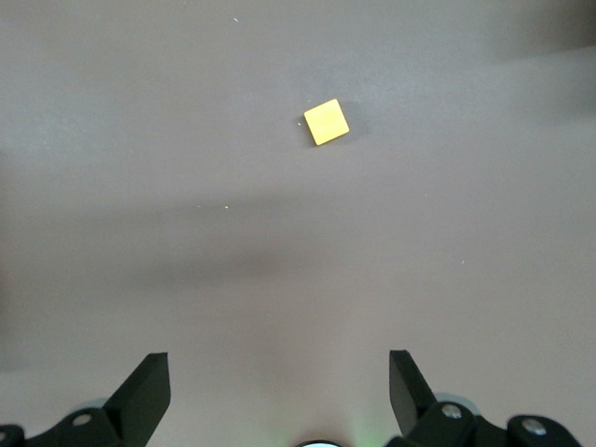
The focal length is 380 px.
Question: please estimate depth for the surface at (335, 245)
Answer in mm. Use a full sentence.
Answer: In camera coordinates, the surface at (335, 245) has a depth of 604 mm.

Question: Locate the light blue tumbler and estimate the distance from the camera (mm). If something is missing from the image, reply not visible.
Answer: not visible

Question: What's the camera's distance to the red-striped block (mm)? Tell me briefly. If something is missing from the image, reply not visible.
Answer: not visible

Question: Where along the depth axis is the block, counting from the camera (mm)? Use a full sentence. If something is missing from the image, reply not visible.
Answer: The z-distance from the camera to the block is 517 mm.

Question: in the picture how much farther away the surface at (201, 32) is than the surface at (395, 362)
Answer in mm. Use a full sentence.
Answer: Compared with the surface at (395, 362), the surface at (201, 32) is farther from the lens by 396 mm.

